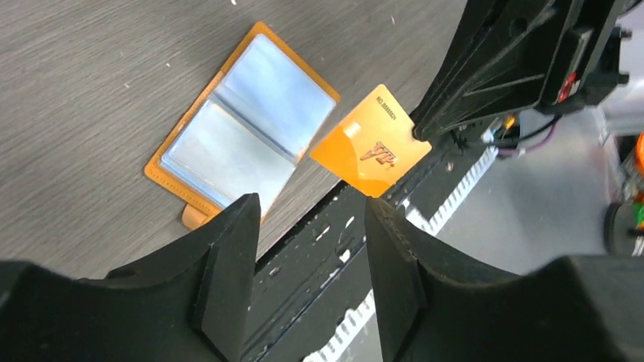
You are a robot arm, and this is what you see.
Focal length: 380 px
Q1. Estimate how far the orange credit card at column 370, row 153 sits to the left or right of the gripper tips. Report lengths in m.
A1. Should be 0.035 metres to the right.

Q2. Which side would I find the open card holder at column 245, row 126 on relative to my fingers, left or right?
A2. Left.

